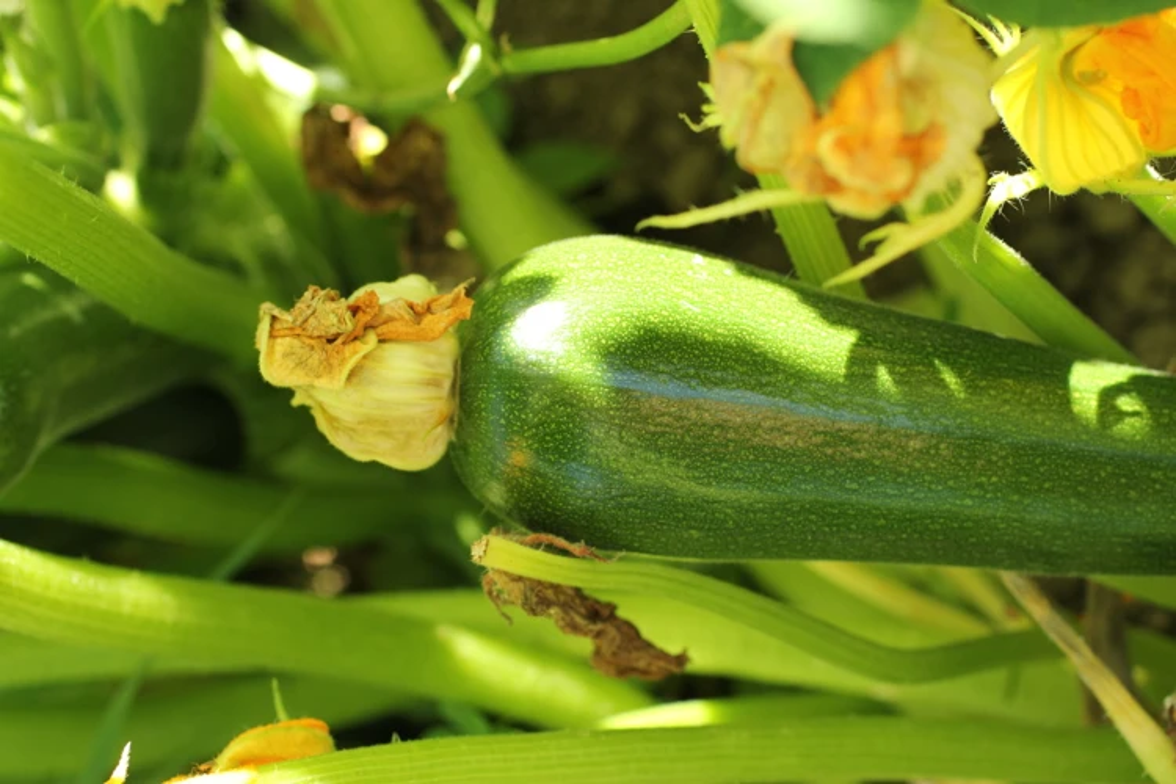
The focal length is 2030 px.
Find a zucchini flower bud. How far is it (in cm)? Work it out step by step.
Pixel: (372, 366)
Edges: (261, 312), (455, 408)
Span in pixels = sqrt((455 - 261)**2 + (408 - 312)**2) = 216 px
Physical span ~ 4.4 cm
Depth = focal length * physical span / span in pixels = 2030 * 4.4 / 216 = 41.4 cm
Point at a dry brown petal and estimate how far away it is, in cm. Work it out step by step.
Pixel: (345, 331)
Edges: (261, 352), (472, 301)
Span in pixels = sqrt((472 - 261)**2 + (352 - 301)**2) = 217 px
Physical span ~ 4.4 cm
Depth = focal length * physical span / span in pixels = 2030 * 4.4 / 217 = 41.2 cm
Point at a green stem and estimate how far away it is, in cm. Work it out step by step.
Pixel: (765, 617)
Edges: (474, 546), (1052, 654)
Span in pixels = sqrt((1052 - 474)**2 + (654 - 546)**2) = 588 px
Physical span ~ 12.6 cm
Depth = focal length * physical span / span in pixels = 2030 * 12.6 / 588 = 43.5 cm
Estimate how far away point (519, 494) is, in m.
0.417
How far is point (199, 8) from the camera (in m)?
0.483
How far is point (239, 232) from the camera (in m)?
0.557
